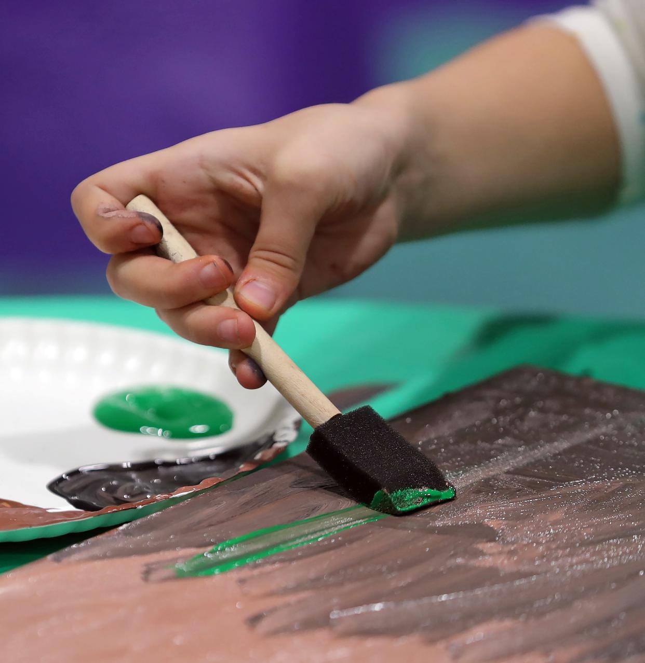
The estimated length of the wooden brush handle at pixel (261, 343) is 97 mm.
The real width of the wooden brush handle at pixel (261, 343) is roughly 10 mm.
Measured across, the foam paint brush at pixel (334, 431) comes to 24 mm.
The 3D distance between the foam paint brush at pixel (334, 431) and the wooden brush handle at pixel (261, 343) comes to 41 mm.
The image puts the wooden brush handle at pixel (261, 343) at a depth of 387 mm.
